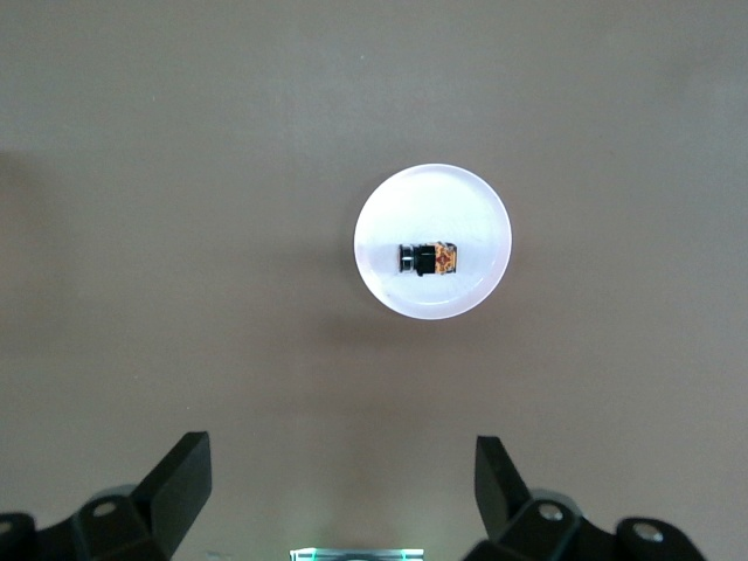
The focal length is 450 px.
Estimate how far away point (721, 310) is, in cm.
57.3
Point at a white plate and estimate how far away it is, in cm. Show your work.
Position in the image: (429, 203)
Endpoints: (377, 297), (488, 186)
Span in pixels = sqrt((488 - 377)^2 + (297 - 186)^2) = 157 px
True span ≈ 18.6 cm
Depth = focal length * true span / span in pixels = 450 * 18.6 / 157 = 53.3 cm
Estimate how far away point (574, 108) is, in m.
0.513
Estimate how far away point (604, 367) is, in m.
0.592
